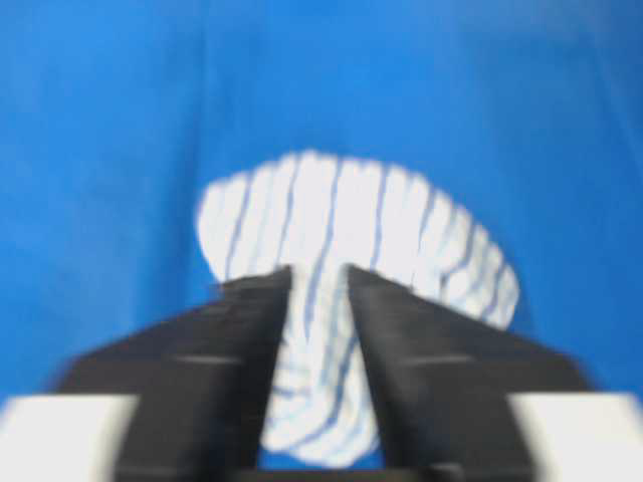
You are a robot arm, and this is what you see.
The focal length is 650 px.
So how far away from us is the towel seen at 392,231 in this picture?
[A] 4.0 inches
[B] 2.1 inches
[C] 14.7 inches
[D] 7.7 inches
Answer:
[C]
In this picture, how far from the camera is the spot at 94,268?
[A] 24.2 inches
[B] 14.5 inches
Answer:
[B]
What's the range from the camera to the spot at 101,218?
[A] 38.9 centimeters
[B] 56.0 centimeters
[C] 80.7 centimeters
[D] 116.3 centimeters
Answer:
[A]
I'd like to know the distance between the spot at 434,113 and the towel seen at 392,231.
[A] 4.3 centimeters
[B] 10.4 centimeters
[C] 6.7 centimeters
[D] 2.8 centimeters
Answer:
[B]
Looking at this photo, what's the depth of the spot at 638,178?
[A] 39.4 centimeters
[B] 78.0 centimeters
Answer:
[A]
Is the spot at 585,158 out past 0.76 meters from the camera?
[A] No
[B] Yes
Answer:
[A]
